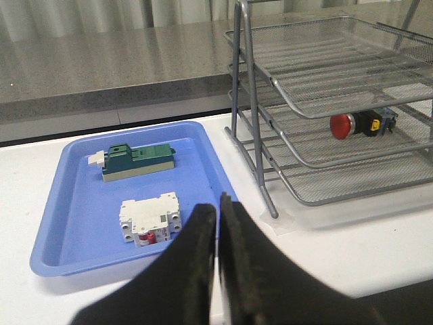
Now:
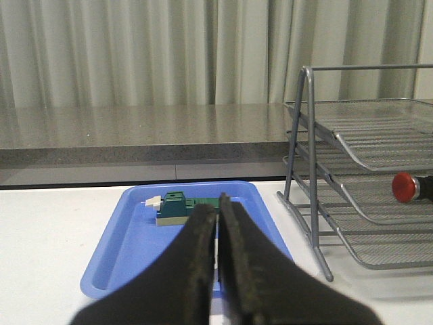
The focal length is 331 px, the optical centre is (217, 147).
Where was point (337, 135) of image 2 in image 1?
[275, 81]
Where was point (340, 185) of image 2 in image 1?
[280, 132]
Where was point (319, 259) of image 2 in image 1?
[265, 197]
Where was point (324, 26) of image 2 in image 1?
out of view
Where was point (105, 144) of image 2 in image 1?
[32, 95]
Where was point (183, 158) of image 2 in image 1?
[123, 102]
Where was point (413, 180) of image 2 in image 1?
[349, 117]
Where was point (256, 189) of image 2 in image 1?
[203, 129]
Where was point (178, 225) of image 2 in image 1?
[127, 179]
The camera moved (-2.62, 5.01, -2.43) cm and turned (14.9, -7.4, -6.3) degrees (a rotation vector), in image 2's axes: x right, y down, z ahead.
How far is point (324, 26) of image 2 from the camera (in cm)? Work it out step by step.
In image 1: out of view, so can't triangulate
Depth by eye ≈ 125.0 cm
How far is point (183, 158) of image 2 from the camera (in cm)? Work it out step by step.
In image 1: (123, 102)
Lens distortion: small
Without the rotation = (123, 102) rotated by (-14.9, 7.4, 6.3) degrees = (169, 181)
Shift in y = 181 − 158 = 23 px
Pixels from centre = 181 − 147 = 34 px
Depth = (focal length × move down − pixels from centre × move ahead) / shift = (331 × 5.01 − 34 × (-2.43)) / 23 = (1658.31 − (-82.62)) / 23 = 1740.93 / 23 = 75.7 cm
